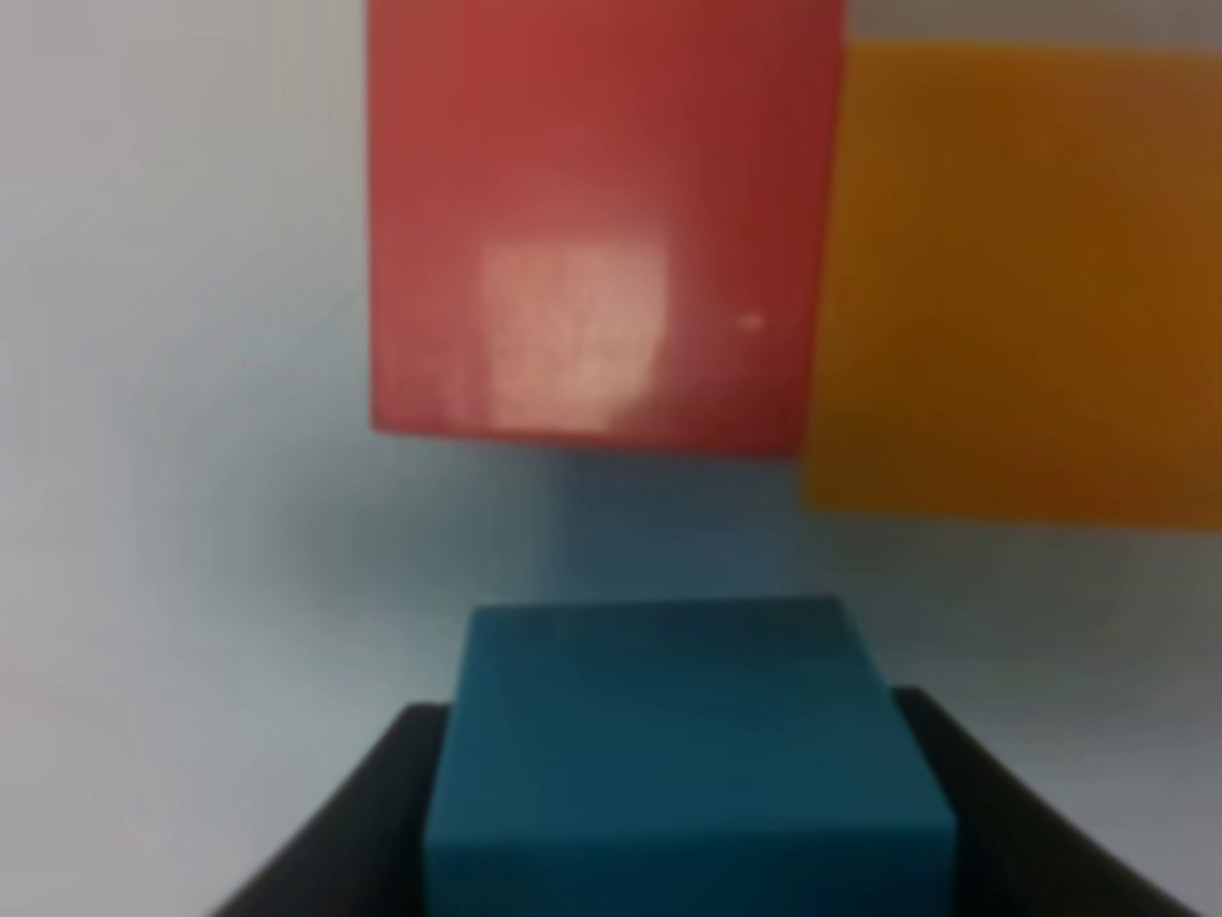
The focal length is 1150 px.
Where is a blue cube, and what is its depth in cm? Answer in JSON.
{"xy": [688, 755], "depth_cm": 9.8}
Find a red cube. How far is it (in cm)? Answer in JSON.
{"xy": [608, 218], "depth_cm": 10.0}
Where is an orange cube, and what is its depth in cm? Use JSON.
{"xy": [1022, 277], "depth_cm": 9.9}
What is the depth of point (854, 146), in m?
0.10
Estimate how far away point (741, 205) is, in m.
0.10
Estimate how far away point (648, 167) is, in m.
0.10
